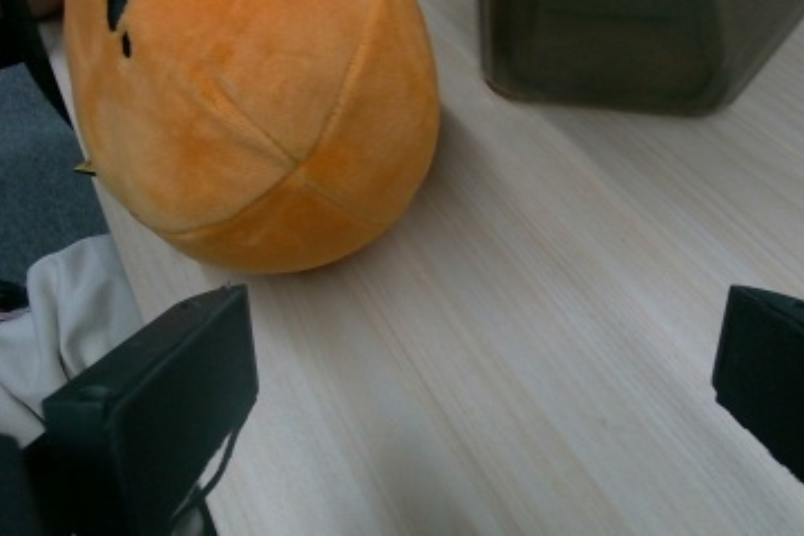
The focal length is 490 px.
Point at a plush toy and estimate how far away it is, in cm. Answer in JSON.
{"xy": [253, 123], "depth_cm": 11.3}
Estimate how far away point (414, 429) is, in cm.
16.5
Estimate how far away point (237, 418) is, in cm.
8.1
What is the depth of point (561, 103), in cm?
23.7
